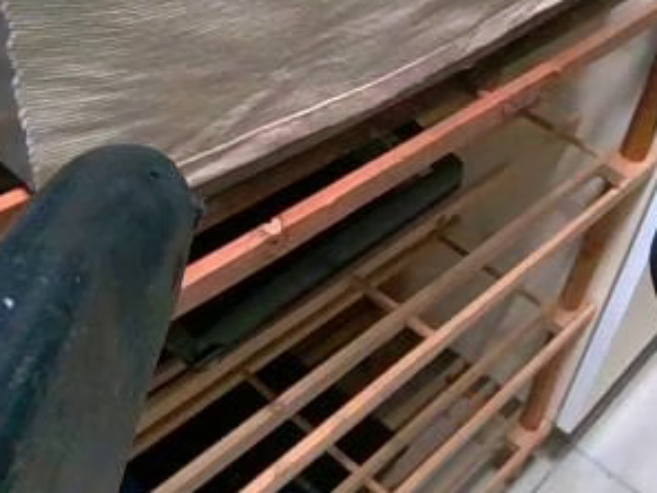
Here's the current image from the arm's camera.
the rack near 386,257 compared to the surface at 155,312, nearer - The surface at 155,312
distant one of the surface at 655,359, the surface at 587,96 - The surface at 655,359
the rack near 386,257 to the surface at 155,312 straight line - 50.7 cm
